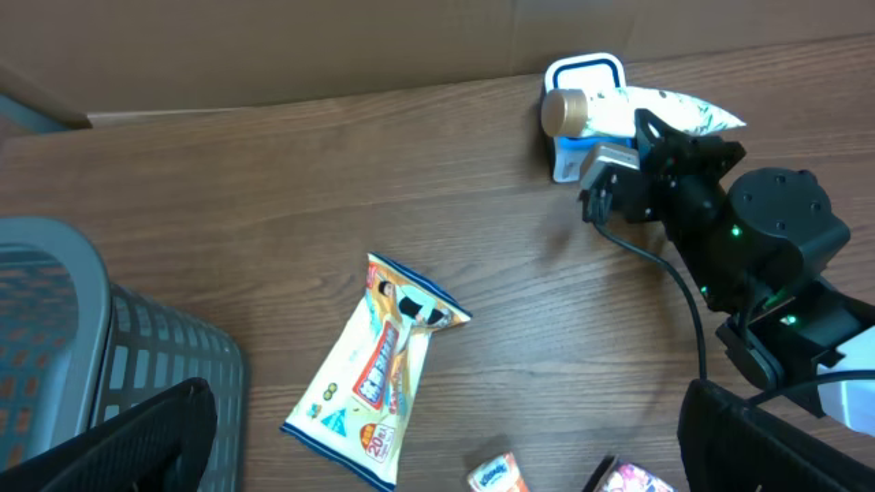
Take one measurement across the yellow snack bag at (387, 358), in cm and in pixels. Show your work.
Real size ≈ 20.9 cm
Edges: (336, 459), (428, 280)
Size in pixels = √((428 - 336)² + (459 - 280)²) = 201 px
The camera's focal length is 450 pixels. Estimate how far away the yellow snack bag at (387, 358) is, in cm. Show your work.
Distance = focal length · real size / size in pixels = 450 · 20.9 / 201 = 46.8 cm
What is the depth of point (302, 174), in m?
0.59
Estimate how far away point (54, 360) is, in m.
0.49
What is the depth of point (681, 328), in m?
0.49
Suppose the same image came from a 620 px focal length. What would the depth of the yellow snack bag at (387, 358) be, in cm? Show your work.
Distance = focal length · real size / size in pixels = 620 · 20.9 / 201 = 64.5 cm
